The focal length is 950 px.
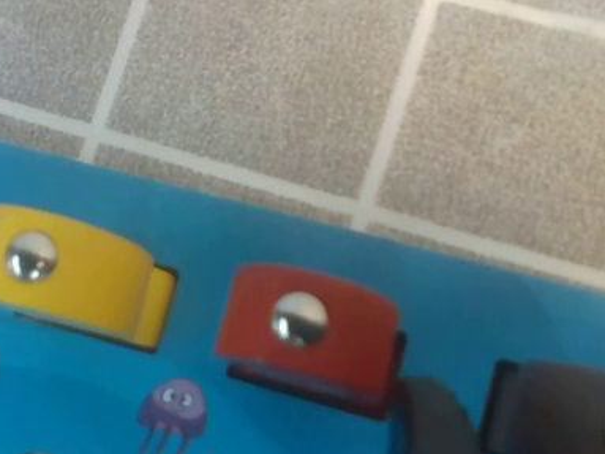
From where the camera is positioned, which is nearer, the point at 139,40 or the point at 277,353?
the point at 277,353

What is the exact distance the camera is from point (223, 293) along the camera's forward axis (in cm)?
14.9

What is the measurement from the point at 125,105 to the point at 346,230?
4.5 cm

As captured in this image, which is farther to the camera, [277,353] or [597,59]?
[597,59]

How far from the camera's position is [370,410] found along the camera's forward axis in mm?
143

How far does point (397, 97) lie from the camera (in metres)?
0.160

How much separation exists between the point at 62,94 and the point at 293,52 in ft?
0.133

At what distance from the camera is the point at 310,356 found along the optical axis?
0.391 ft

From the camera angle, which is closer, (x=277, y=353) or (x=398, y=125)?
(x=277, y=353)

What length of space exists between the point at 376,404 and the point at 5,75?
0.282 ft

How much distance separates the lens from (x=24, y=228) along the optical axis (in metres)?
0.118

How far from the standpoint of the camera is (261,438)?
14.3 centimetres

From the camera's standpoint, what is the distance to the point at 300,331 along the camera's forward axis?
11.9cm

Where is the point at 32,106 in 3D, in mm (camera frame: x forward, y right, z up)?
(164, -47, 21)

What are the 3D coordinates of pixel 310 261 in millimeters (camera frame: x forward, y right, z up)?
(149, 1, -5)

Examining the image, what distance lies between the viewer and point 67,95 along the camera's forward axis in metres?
0.164

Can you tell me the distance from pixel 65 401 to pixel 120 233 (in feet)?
0.092

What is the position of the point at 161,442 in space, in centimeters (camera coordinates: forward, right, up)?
(14.4, -2.1, -3.3)

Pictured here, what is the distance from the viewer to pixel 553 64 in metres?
0.160
